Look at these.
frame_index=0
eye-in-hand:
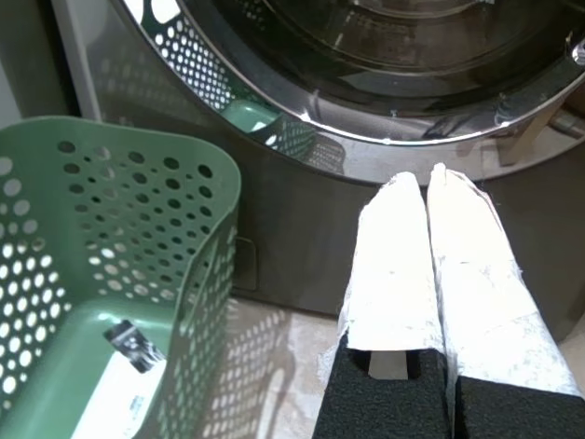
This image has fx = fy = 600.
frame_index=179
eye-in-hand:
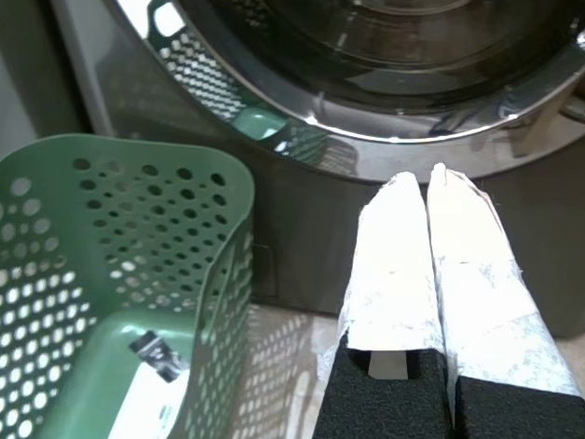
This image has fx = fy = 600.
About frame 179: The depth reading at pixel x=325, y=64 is 58.5 cm.
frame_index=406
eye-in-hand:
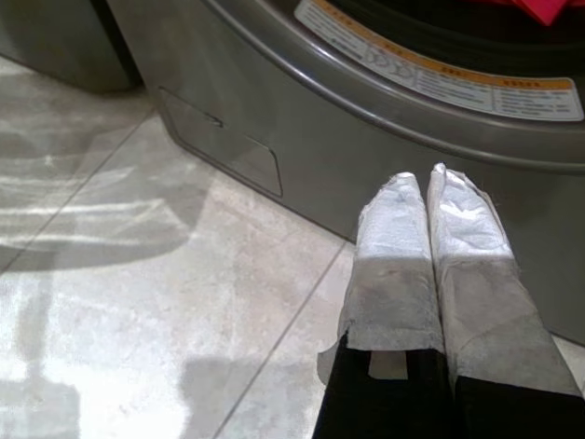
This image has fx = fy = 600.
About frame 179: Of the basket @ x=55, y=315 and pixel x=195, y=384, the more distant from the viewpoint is the basket @ x=55, y=315.
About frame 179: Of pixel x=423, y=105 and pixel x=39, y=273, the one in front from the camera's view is pixel x=423, y=105.
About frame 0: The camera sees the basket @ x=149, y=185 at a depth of 73.6 cm.
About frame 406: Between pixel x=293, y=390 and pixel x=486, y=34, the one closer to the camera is pixel x=486, y=34.
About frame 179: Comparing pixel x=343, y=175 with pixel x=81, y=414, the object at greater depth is pixel x=81, y=414.
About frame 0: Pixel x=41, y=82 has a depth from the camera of 75.6 cm.
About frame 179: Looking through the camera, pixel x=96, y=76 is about 68.8 cm away.
